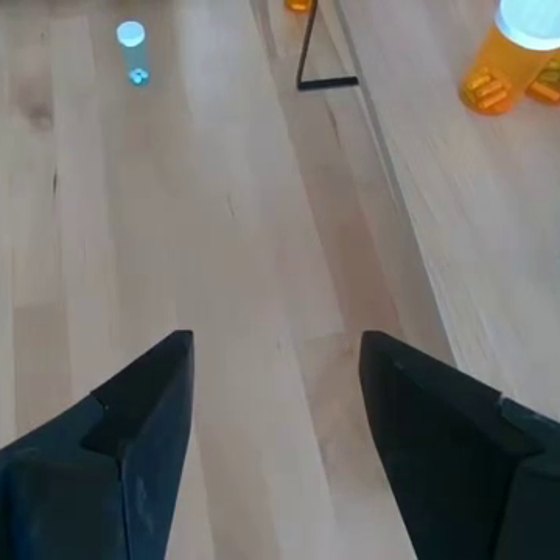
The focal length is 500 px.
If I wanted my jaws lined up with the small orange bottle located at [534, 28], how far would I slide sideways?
172 millimeters to the right.
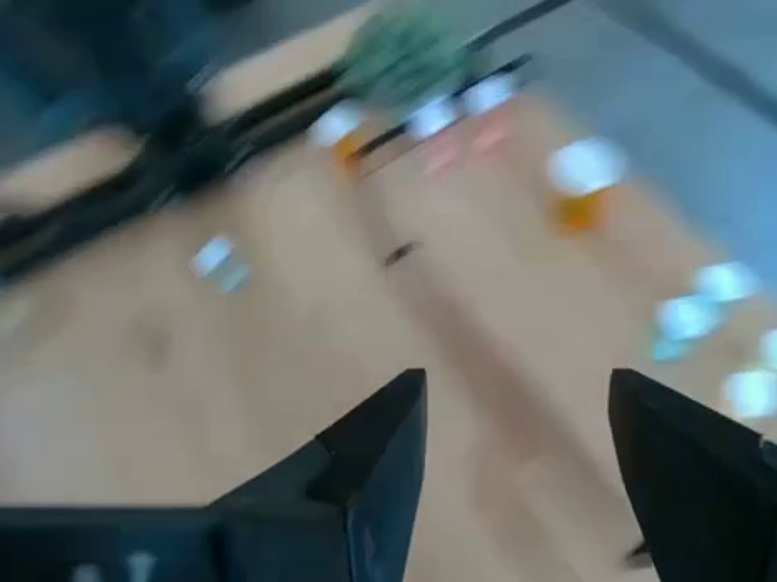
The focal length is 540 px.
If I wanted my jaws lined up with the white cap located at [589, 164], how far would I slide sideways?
87 millimeters to the right.
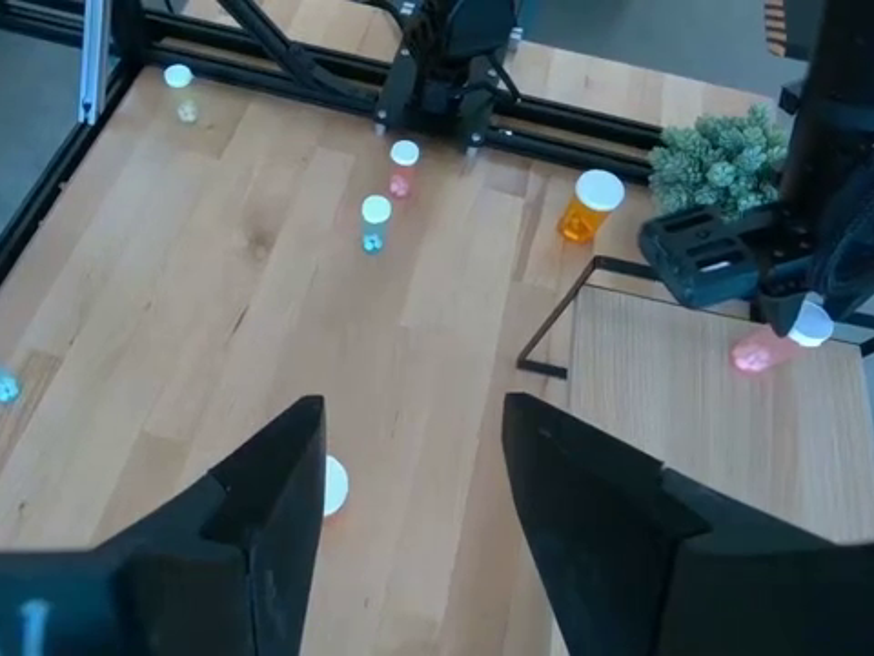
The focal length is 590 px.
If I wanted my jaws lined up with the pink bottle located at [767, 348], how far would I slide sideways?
251 millimeters to the right.
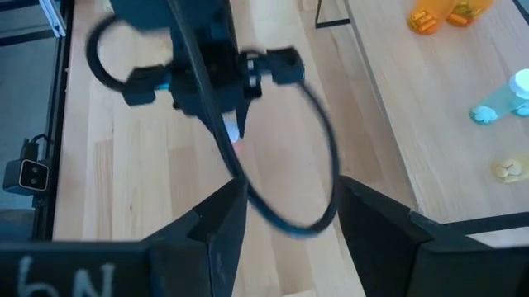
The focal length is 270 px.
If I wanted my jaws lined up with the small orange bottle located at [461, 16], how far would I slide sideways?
229 millimeters to the right.
